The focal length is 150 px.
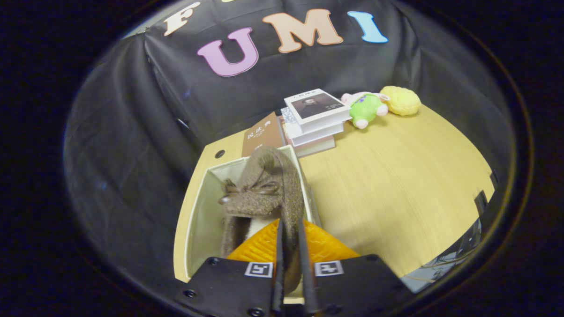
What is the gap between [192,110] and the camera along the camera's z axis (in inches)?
30.06

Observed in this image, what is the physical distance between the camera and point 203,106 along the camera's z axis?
2.481 ft

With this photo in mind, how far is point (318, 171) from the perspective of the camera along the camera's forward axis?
423 mm

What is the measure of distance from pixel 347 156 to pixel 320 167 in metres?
0.090

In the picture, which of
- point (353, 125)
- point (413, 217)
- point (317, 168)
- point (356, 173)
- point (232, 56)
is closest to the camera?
point (413, 217)

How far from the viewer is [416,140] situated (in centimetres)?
35.5

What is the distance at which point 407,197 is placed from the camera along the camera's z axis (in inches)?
10.43

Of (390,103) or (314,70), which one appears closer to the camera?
(390,103)

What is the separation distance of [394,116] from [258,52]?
2.304 ft

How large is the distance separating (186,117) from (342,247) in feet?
3.318

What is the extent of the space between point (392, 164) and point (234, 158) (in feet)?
1.838

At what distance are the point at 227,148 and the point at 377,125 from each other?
632 mm

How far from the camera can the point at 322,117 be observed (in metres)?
0.406

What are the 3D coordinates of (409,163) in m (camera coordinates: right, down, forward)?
(0.355, 0.013, 0.322)

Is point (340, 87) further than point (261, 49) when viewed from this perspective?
Yes

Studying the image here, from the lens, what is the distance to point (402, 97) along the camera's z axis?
0.406 m

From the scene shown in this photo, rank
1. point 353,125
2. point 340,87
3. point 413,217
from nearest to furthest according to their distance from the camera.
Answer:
point 413,217 → point 353,125 → point 340,87

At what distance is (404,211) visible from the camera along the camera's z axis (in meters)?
0.245

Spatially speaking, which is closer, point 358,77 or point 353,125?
point 353,125

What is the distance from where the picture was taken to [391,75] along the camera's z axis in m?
0.584

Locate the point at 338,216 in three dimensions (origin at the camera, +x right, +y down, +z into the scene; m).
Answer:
(0.125, 0.150, 0.307)

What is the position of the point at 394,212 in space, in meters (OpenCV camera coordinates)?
(0.251, 0.139, 0.255)

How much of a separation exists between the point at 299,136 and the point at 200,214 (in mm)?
337
